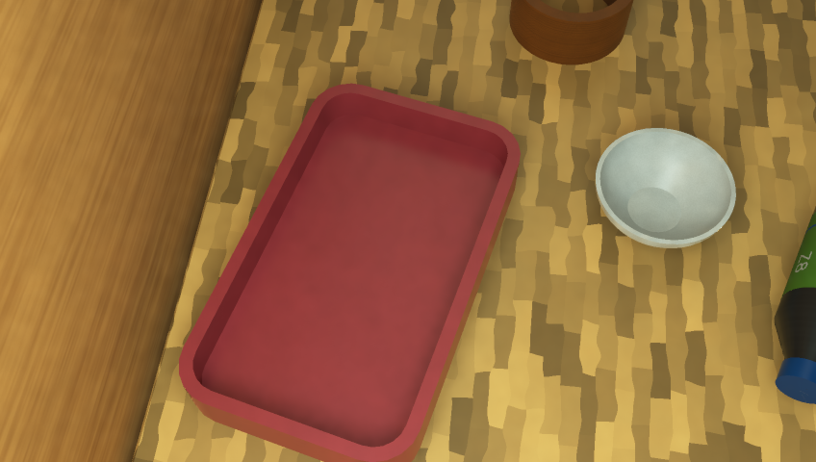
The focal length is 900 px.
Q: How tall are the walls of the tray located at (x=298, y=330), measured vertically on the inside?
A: Around 25mm.
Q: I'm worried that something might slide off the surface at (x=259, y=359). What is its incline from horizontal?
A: Around 0 deg.
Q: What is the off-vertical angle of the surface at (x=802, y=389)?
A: Around 0 deg.
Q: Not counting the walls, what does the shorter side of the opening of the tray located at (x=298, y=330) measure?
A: Around 137mm.
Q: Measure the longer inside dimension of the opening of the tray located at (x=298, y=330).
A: Around 239mm.
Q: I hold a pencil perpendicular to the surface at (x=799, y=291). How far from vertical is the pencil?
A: Around 55 deg.
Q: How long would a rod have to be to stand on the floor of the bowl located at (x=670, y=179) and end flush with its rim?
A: Around 33mm.
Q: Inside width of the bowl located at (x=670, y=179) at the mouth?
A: Around 87mm.
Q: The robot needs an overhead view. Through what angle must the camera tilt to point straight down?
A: Around 30 deg.
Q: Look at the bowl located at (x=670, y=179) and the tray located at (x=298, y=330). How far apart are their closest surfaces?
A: Around 52mm.
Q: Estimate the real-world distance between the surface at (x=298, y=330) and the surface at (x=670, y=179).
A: Around 283mm.
